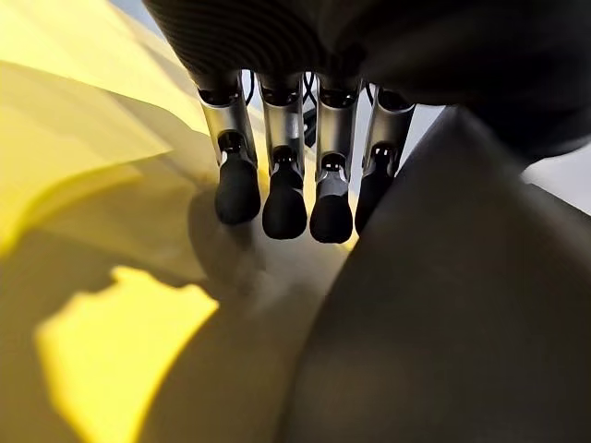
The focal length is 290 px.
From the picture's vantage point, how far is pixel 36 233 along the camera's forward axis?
6.6cm

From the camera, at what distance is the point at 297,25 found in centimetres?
5.9

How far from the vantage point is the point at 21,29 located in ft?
0.35

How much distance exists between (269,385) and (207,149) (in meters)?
0.12

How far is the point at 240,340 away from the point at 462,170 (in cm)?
7.4

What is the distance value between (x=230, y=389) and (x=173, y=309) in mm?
26

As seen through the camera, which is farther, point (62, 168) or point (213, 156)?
point (213, 156)

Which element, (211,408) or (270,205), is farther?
(270,205)

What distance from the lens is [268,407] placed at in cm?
7.9

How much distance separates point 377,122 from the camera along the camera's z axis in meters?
0.10

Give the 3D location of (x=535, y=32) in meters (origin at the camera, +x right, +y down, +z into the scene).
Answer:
(0.038, -0.033, 0.046)

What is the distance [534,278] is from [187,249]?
0.292 feet

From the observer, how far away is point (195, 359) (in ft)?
0.24

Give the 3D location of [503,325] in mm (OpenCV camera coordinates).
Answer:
(31, 13, 44)

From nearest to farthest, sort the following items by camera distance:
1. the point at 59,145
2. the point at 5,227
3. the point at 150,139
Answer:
1. the point at 5,227
2. the point at 59,145
3. the point at 150,139

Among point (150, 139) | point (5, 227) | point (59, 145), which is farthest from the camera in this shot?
point (150, 139)

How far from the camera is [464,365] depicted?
4.8cm

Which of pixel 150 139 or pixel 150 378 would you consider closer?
pixel 150 378

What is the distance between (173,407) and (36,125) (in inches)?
3.48

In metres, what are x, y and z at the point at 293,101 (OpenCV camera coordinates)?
(-0.003, -0.046, 0.098)

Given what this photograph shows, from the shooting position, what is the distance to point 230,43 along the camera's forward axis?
6.7cm

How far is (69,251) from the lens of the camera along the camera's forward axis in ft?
0.23
